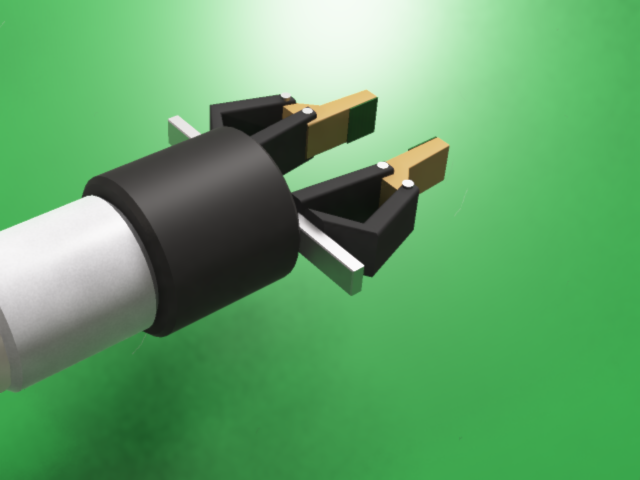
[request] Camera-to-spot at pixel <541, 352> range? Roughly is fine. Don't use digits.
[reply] Five hundred sixty millimetres
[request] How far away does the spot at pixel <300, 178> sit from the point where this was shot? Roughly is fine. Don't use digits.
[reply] Five hundred seventy-six millimetres
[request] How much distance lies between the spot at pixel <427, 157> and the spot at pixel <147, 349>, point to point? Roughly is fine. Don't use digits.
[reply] One hundred sixty-two millimetres
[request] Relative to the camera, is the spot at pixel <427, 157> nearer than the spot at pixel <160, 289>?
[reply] No
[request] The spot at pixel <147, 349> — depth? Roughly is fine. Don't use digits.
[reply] Five hundred twenty-one millimetres
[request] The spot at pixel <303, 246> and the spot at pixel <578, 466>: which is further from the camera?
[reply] The spot at pixel <578, 466>
